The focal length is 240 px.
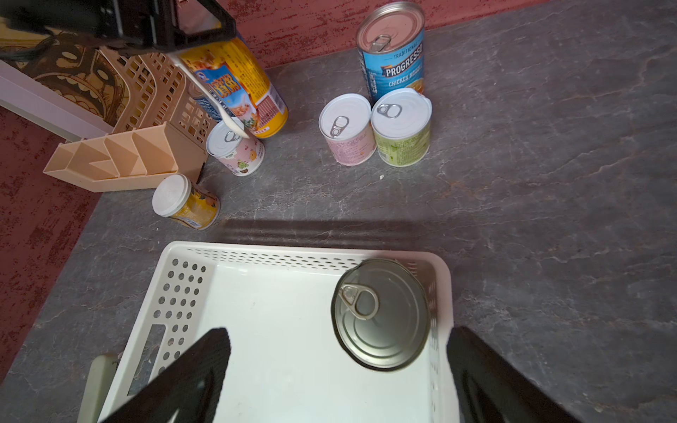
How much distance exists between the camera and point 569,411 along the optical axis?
20.3 centimetres

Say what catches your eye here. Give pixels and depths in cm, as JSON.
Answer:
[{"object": "basket", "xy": [179, 293], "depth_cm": 31.8}, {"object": "red-labelled can", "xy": [381, 314], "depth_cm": 17.8}]

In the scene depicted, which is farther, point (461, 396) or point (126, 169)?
point (126, 169)

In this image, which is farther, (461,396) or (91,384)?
(91,384)

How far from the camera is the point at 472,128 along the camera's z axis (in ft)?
1.082

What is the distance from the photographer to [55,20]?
16.3 cm

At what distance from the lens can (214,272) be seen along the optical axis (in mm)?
368

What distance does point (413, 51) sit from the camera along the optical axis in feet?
0.943

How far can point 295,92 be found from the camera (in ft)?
1.579

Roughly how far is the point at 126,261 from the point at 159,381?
51.1cm

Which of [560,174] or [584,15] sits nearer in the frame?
[560,174]

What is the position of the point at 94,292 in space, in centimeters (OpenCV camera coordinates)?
(-44.7, 14.8, 44.2)

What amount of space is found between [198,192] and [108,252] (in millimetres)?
271

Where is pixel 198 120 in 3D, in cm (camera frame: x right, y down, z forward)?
(-26.9, -16.2, 47.2)

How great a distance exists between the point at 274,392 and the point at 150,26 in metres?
0.354

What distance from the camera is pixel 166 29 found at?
0.184m

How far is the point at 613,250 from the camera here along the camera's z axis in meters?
0.233

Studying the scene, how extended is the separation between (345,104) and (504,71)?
23.9 centimetres
